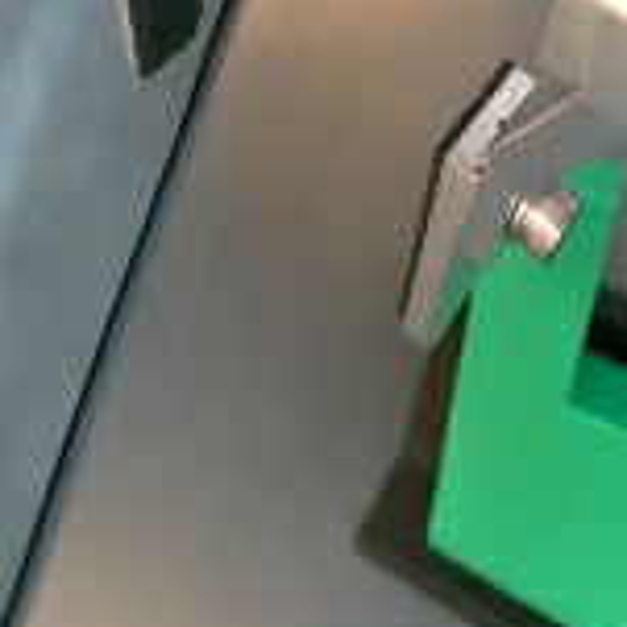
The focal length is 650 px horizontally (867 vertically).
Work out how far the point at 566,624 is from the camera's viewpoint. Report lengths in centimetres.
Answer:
21 cm
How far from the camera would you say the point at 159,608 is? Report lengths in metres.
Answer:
0.28 m
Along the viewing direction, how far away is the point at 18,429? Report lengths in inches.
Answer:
11 in
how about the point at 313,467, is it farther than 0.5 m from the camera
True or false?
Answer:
False
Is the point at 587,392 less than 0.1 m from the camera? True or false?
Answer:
False
